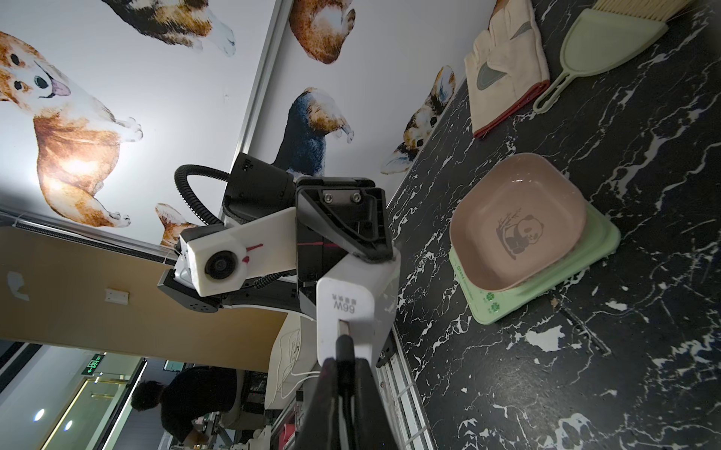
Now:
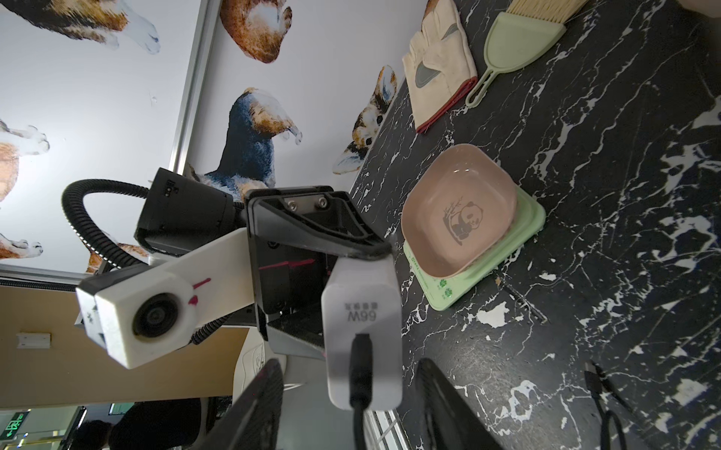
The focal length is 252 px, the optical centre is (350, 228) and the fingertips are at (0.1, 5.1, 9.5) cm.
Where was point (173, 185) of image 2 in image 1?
[249, 163]
